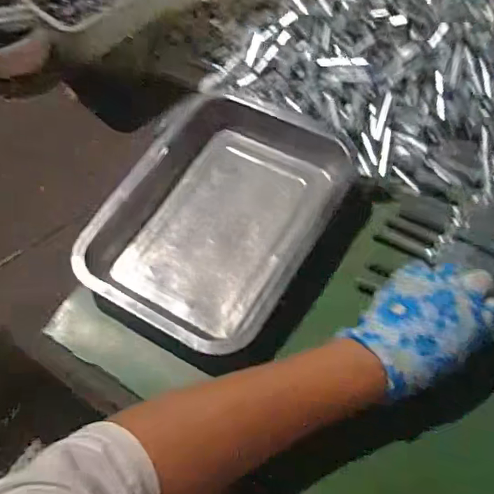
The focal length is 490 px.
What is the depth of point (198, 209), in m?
0.453
